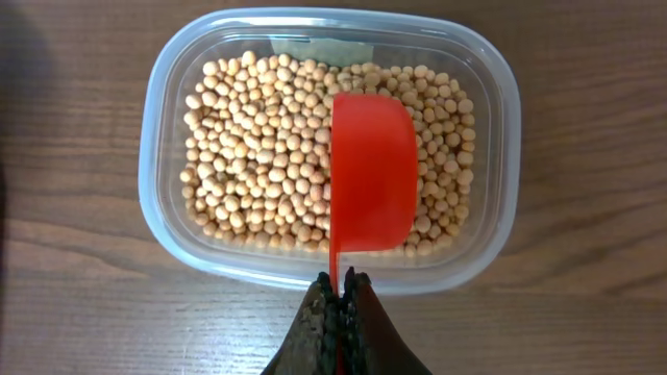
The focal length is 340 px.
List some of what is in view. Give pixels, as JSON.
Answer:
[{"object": "clear plastic tub", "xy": [156, 115]}]

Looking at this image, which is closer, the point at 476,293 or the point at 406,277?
the point at 406,277

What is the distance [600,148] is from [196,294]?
0.270 metres

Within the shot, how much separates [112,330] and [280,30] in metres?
0.211

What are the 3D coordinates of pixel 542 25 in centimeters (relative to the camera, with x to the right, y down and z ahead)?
(13.5, -10.2, 21.3)

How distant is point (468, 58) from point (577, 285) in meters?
0.160

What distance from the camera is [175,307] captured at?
8.43 inches

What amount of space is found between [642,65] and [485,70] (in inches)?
5.79

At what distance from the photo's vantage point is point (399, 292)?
0.474 ft

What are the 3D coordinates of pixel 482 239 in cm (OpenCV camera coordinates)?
(6.5, 2.3, 14.4)

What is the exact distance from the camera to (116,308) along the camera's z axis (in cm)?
21.5

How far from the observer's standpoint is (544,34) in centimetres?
21.3

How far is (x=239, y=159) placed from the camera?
0.524ft

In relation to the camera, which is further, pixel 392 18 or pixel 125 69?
pixel 125 69

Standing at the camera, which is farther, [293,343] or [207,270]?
[207,270]

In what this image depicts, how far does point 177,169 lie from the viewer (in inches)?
6.06

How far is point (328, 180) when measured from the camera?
0.162m

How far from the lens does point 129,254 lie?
8.51 inches
